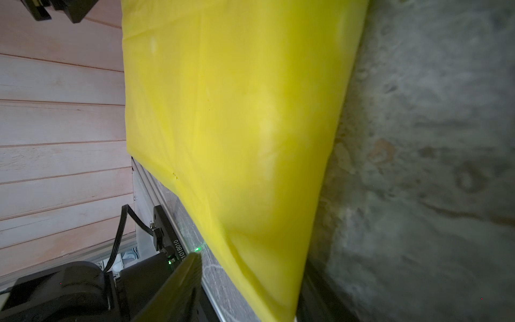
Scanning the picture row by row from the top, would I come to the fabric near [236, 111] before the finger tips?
yes
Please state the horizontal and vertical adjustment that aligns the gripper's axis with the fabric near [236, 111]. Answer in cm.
left 0.6 cm and up 7.1 cm
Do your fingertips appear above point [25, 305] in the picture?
yes
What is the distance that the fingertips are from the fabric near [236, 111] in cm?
7.3 cm
